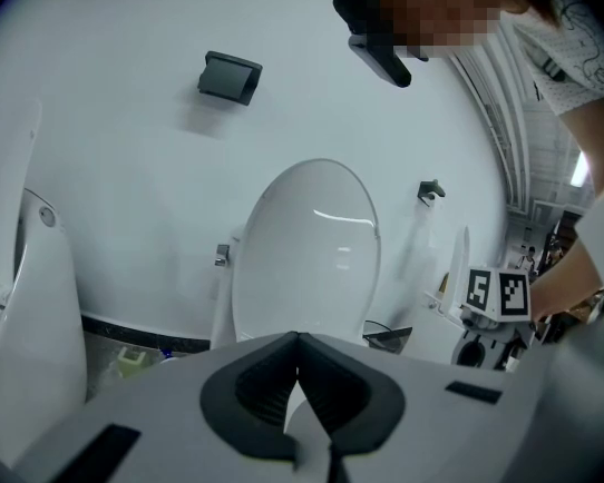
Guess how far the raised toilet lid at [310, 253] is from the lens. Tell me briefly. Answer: Approximately 34.3 centimeters.
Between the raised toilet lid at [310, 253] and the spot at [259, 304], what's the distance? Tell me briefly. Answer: 14.5 centimeters or so.
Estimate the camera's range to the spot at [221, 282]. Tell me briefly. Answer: Maybe 29.6 centimeters.
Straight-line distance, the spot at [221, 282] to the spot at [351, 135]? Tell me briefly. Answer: Just about 71.5 centimeters.
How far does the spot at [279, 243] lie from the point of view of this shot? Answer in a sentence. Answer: It's 31.2 centimeters away.
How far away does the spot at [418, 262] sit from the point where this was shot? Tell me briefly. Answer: Somewhere near 102.7 centimeters.
